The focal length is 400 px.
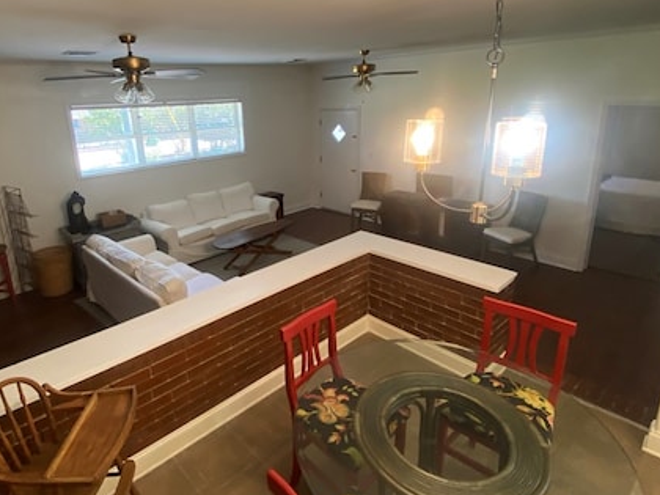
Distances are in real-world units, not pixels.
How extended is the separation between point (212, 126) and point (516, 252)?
4528 millimetres

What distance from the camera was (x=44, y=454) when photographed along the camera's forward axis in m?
1.61

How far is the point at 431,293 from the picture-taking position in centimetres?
308

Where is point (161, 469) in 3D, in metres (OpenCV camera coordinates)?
(-0.94, 1.19, 2.22)

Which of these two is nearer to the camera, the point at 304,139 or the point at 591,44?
the point at 591,44

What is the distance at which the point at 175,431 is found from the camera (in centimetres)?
229

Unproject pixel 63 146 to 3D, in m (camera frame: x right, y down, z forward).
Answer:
(-3.28, -1.23, 4.42)

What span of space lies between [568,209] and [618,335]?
166 centimetres

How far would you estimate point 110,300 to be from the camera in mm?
3784

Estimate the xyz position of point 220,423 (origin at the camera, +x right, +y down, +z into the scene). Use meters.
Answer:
(-0.69, 1.05, 2.50)

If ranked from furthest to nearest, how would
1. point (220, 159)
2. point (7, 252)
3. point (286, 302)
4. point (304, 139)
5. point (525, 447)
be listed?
1. point (304, 139)
2. point (220, 159)
3. point (7, 252)
4. point (286, 302)
5. point (525, 447)

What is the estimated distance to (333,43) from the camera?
378 cm

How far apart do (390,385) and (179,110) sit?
5.05m

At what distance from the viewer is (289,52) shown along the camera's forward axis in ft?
14.4

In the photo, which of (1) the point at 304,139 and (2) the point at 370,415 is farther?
(1) the point at 304,139

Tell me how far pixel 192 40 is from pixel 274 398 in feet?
9.30

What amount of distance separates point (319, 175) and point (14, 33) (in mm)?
5601

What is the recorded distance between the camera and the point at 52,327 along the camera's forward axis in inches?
150

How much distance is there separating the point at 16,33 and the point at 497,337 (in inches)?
153

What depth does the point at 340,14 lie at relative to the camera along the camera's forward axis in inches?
98.3

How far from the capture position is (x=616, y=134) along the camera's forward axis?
6990mm

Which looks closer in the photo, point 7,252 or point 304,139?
point 7,252

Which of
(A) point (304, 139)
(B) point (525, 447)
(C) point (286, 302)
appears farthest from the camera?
(A) point (304, 139)
